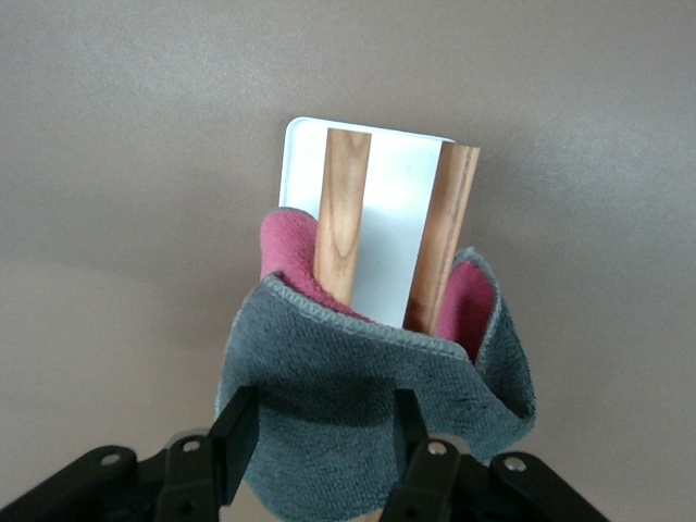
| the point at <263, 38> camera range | 24 cm. |
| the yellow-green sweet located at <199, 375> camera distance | Can't see any yellow-green sweet. |
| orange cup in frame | No. |
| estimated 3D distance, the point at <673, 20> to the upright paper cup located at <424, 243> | Can't see any upright paper cup. |
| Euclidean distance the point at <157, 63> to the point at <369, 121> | 13 cm. |
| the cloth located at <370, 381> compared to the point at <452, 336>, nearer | The cloth located at <370, 381>. |
